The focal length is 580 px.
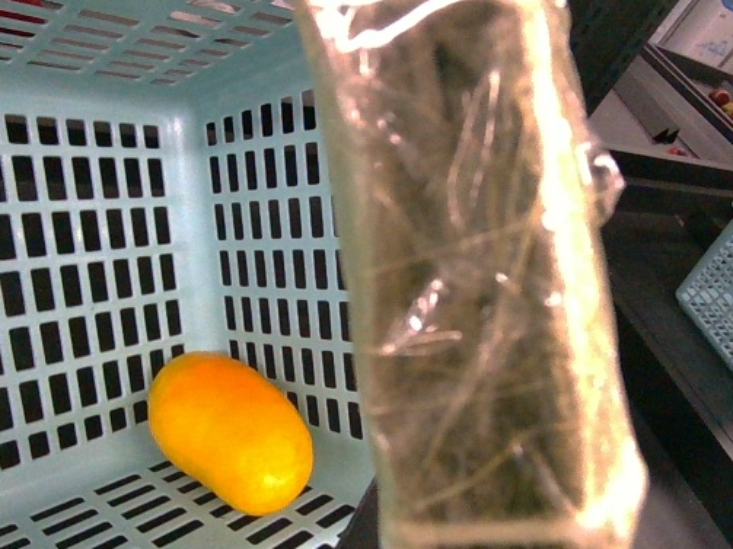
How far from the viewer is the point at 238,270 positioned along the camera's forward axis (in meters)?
0.35

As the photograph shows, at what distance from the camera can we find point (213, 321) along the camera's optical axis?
1.197ft

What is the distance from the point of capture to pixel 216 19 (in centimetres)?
24.7

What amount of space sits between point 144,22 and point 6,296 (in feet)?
0.50

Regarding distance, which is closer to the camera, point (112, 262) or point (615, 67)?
point (112, 262)

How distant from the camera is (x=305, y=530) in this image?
0.919 feet

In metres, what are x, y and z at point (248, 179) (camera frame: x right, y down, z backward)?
(-0.065, -0.052, -0.331)

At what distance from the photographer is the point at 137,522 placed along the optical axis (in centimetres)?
29.0

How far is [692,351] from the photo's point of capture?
0.92m

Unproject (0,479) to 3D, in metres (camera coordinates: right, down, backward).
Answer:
(-0.185, 0.104, -0.295)

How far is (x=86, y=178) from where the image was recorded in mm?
314

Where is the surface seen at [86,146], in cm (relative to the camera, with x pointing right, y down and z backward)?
(-14.5, -6.6, -31.1)

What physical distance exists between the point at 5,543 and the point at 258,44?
26.7 cm

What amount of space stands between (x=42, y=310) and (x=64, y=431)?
0.07 m

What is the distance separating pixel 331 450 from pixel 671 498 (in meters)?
0.60

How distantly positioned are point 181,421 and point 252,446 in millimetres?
42

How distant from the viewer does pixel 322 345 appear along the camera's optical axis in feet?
1.06

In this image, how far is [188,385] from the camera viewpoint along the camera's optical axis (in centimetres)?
31.5

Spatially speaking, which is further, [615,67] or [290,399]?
[615,67]
